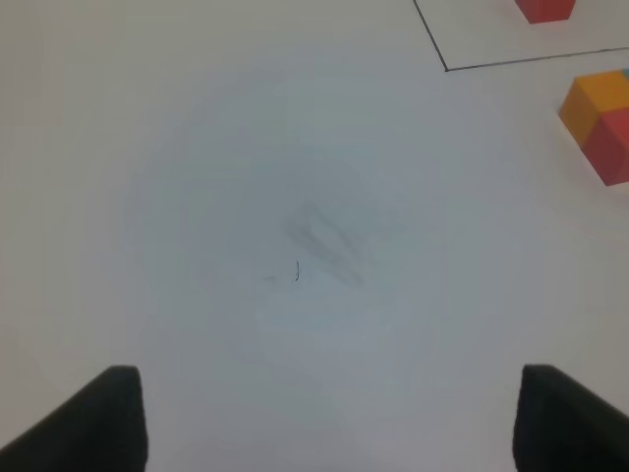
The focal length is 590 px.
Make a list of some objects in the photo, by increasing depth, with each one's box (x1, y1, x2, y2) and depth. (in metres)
1. red block: [583, 109, 629, 186]; 0.446 m
2. orange block: [560, 71, 629, 148]; 0.454 m

